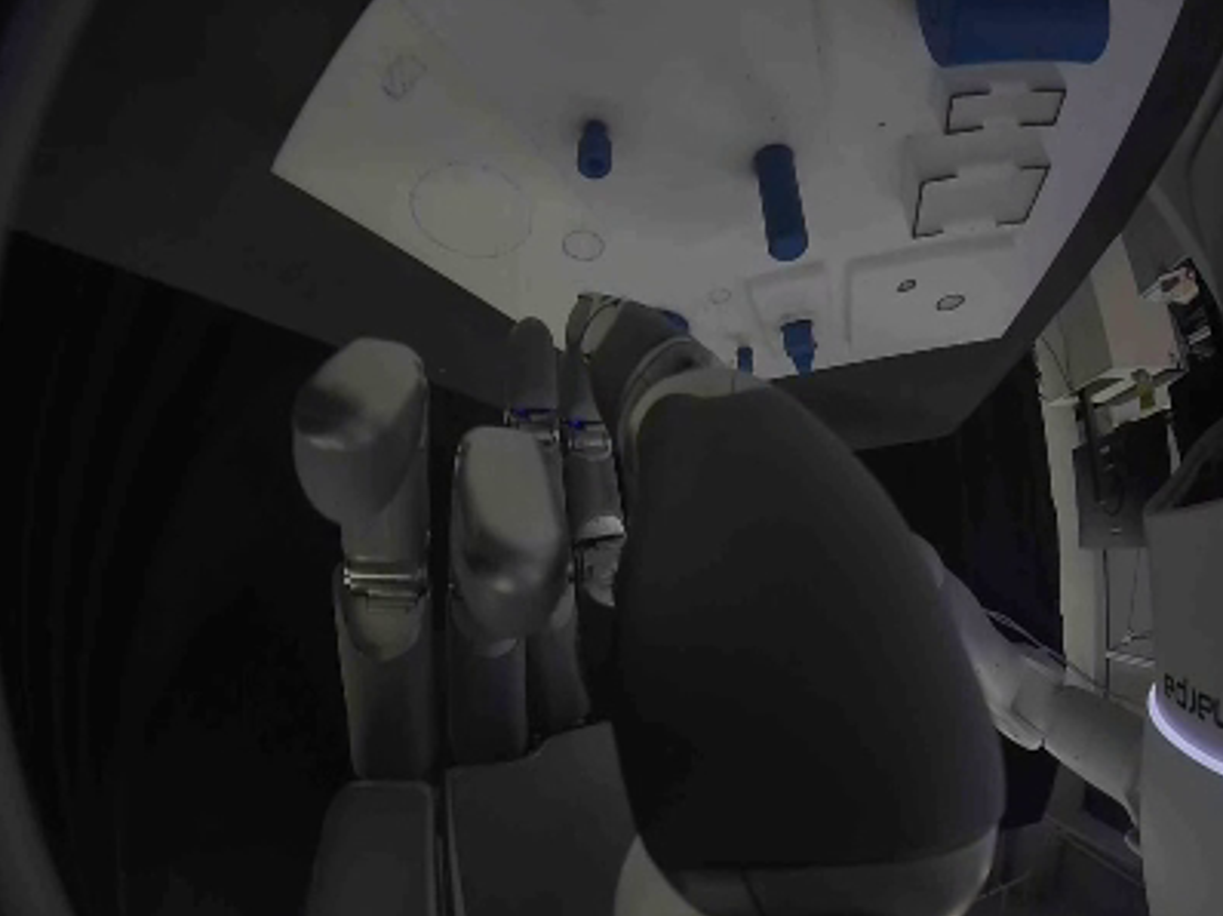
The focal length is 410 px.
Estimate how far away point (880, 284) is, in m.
0.240
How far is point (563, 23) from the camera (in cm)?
9.5
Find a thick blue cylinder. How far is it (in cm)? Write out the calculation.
Pixel: (788, 238)
Opposite edges: (772, 145), (790, 260)
Apparent span = √((790 - 772)² + (260 - 145)²) = 116 px
Real span ≈ 4.0 cm
Depth = focal length × real span / apparent span = 410 × 4.0 / 116 = 14.1 cm
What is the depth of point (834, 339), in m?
0.323
